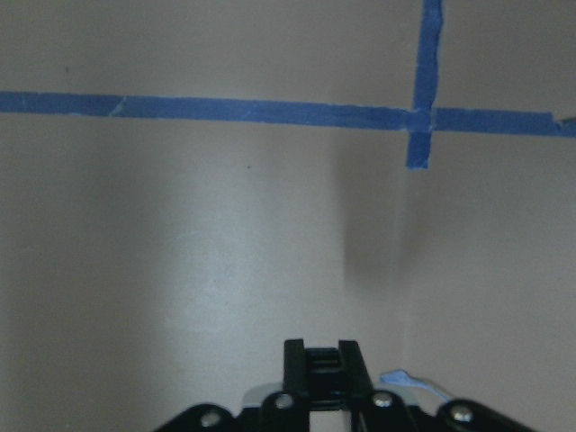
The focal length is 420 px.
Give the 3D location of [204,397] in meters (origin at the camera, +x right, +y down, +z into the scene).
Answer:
(-0.046, 0.098, 0.225)

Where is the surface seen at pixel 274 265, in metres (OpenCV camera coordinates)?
(-0.008, 0.025, 0.206)

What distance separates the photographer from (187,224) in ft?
0.676

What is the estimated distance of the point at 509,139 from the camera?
0.183 metres

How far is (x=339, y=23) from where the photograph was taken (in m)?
0.181

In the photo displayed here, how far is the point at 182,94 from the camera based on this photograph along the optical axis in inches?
7.61

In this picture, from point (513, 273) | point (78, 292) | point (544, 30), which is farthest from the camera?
point (78, 292)

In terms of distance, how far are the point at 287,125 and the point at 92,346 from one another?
0.518 ft

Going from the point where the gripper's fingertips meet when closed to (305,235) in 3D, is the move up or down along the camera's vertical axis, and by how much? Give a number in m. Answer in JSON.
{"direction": "up", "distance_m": 0.048}

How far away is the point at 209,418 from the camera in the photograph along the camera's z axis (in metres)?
0.104

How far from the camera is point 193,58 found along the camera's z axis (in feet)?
0.622

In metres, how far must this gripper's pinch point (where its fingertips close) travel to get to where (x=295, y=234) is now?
0.065

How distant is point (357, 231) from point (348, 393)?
0.089m

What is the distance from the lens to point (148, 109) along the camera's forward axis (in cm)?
19.6

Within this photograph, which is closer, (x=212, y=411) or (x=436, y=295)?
(x=212, y=411)

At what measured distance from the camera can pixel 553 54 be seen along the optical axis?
175 millimetres

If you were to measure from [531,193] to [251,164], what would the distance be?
0.127 m

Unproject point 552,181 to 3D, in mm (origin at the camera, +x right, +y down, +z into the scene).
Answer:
(116, -15, 185)

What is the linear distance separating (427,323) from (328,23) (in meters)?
0.147

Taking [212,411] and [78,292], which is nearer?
[212,411]

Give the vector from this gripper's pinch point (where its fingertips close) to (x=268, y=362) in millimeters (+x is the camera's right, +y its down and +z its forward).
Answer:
(-23, 18, 57)

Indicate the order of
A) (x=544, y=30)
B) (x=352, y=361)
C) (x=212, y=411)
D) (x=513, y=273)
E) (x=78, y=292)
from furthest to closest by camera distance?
(x=78, y=292), (x=513, y=273), (x=544, y=30), (x=352, y=361), (x=212, y=411)

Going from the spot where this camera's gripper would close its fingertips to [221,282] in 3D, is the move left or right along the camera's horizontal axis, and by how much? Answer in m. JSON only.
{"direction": "left", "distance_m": 0.046}

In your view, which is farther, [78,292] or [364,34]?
[78,292]

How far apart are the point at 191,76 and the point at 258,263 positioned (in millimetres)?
93

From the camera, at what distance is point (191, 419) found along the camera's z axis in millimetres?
105

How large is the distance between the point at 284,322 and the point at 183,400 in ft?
0.243
